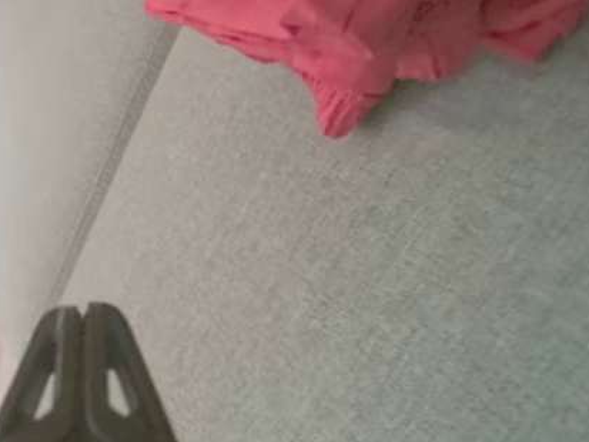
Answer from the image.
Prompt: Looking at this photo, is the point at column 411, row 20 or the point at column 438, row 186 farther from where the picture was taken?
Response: The point at column 438, row 186

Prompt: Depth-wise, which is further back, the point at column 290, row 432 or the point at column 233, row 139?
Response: The point at column 233, row 139

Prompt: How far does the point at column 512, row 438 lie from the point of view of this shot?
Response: 159 mm

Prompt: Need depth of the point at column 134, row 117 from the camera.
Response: 583 mm

